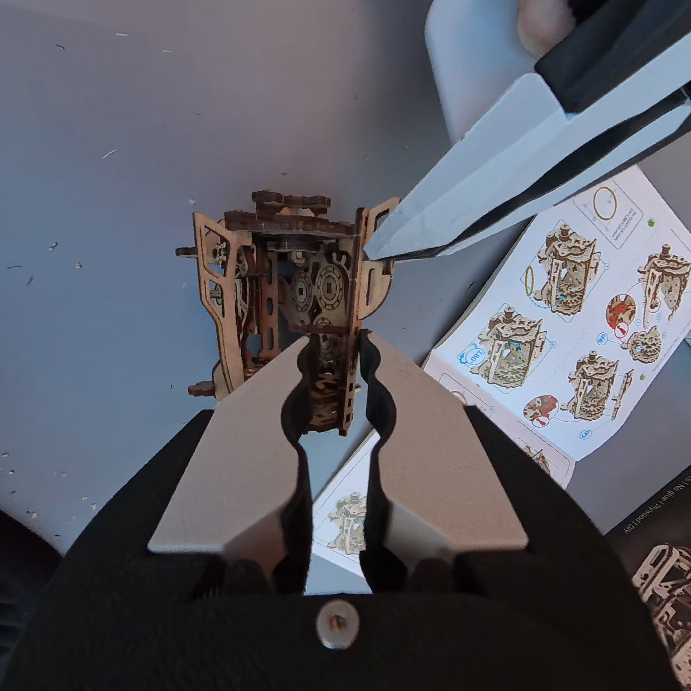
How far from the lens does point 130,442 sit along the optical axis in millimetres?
200

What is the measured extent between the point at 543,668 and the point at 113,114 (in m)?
0.230

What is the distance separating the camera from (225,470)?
0.076m

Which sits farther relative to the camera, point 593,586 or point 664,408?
point 664,408

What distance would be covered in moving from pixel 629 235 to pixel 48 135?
12.06 inches

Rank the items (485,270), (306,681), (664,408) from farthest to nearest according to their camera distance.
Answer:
1. (664,408)
2. (485,270)
3. (306,681)

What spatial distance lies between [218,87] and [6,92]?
0.087 m

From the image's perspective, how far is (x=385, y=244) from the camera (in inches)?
4.80

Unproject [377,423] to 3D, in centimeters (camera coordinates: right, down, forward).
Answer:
(0.9, 2.3, 10.5)

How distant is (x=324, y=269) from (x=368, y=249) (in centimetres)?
3.0

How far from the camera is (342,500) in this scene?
0.751 ft

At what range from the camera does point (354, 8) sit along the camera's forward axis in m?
0.180

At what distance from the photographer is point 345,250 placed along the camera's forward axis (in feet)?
0.469

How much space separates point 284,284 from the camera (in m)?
0.170

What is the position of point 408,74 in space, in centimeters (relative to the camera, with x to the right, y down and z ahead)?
(3.1, -13.1, 18.9)

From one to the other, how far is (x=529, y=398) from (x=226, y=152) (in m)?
0.220

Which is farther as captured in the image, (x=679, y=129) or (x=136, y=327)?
(x=136, y=327)

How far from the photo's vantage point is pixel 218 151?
18.1 centimetres

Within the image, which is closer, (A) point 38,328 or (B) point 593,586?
(B) point 593,586

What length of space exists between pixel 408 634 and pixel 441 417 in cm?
5.1

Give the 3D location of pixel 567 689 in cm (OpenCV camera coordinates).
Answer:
(2.7, 4.2, 4.2)

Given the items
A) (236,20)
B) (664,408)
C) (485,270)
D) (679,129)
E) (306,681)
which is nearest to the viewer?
(306,681)

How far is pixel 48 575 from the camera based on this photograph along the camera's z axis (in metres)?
0.195
